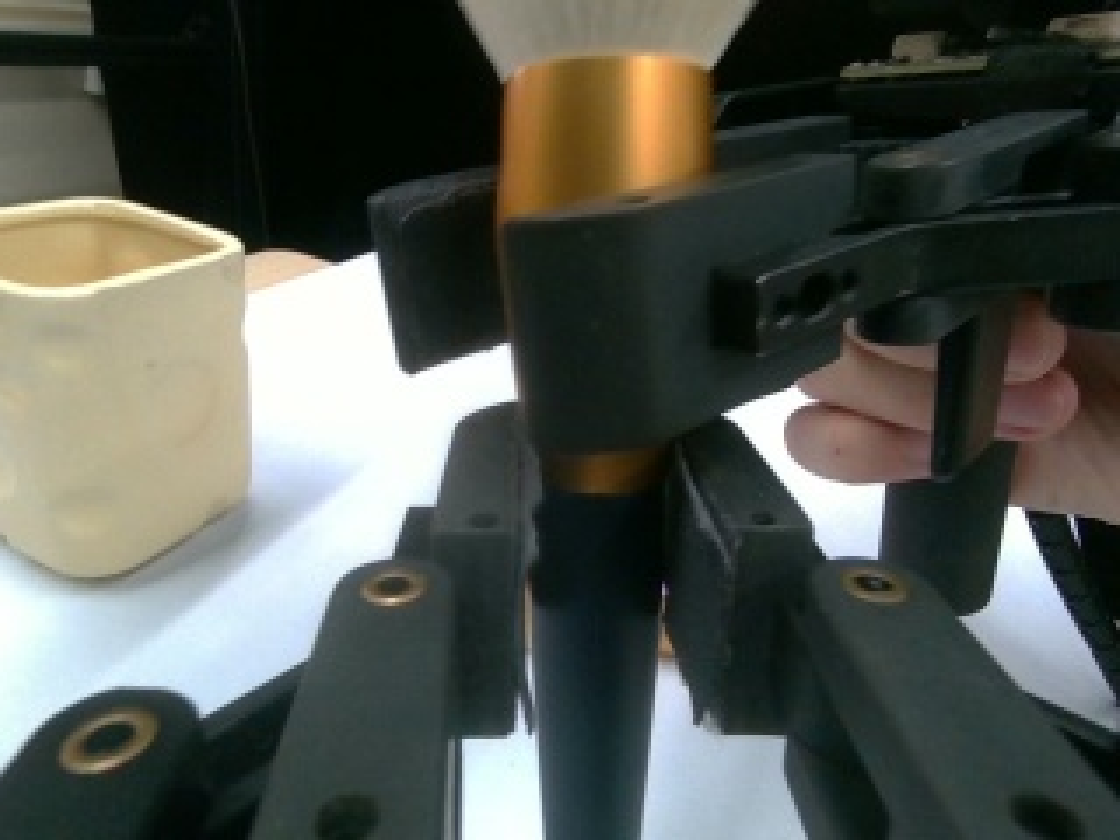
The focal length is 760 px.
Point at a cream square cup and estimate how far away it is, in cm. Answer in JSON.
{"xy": [71, 299], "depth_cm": 20.8}
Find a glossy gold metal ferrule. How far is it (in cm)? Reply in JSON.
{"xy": [607, 113], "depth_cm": 7.1}
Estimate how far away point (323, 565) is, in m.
0.29
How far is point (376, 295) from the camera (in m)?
0.53
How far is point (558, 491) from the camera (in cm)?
8.6
